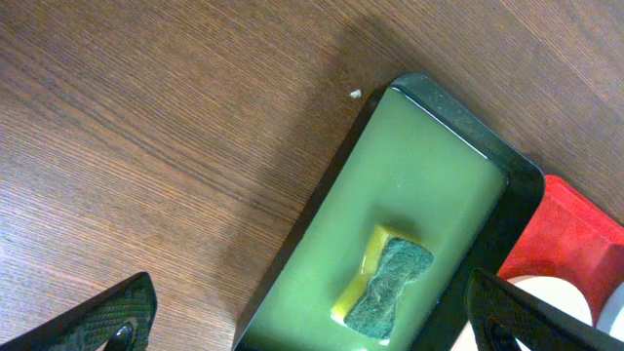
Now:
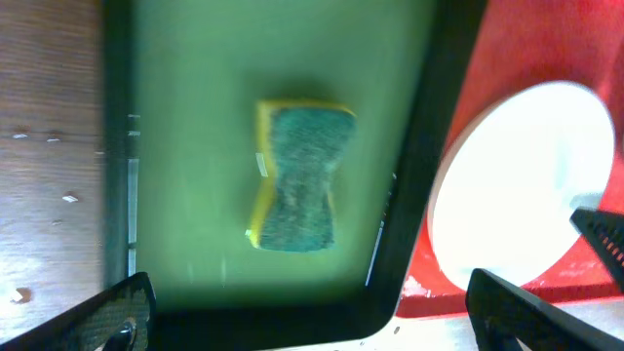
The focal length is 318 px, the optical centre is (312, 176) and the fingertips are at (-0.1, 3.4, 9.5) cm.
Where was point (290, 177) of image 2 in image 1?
[383, 281]
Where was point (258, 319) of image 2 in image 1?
out of view
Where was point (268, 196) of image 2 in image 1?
[360, 288]
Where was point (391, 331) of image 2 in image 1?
out of view
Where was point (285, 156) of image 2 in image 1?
[386, 267]
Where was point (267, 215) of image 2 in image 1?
[357, 302]
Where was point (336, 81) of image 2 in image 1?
[425, 228]
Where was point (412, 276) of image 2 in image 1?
out of view
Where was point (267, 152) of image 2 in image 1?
[373, 259]
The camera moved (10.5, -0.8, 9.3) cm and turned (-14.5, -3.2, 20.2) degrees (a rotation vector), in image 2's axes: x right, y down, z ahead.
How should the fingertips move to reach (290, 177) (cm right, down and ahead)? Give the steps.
Match in image 1: (383, 281)
Lens distortion: small
With the camera's turn undone = (383, 281) rotated by (14.5, 3.2, -20.2) degrees = (416, 167)
Disparity in x = 416 - 290 = 126 px
Pixels from centre = 416 - 312 = 104 px
Depth = (focal length * move right - pixels from centre * move ahead) / disparity = (318 * 10.5 - 104 * 9.3) / 126 = (3339 - 967.2) / 126 = 2371.8 / 126 = 18.8 cm
Right of the camera = (x - centre x) * depth / focal length = (290 - 312) * 18.8 / 318 = -1.3 cm
Down from the camera = (y - centre y) * depth / focal length = (177 - 176) * 18.8 / 318 = 0.1 cm
From the fingertips = (right, down, depth) - fingertips = (-1.3, 0.1, 18.8) - (-0.1, 3.4, 9.5) = (-1.2, -3.3, 9.3) cm
Between the fingers? no
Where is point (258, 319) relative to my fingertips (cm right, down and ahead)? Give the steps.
Match in image 1: out of view, so can't triangulate
Depth ~ 23.0 cm
Right of the camera = (x - centre x) * depth / focal length = (258 - 312) * 23.0 / 318 = -3.9 cm
Down from the camera = (y - centre y) * depth / focal length = (319 - 176) * 23.0 / 318 = 10.3 cm
From the fingertips = (right, down, depth) - fingertips = (-3.9, 10.3, 23.0) - (-0.1, 3.4, 9.5) = (-3.8, 6.9, 13.5) cm
Between the fingers? no
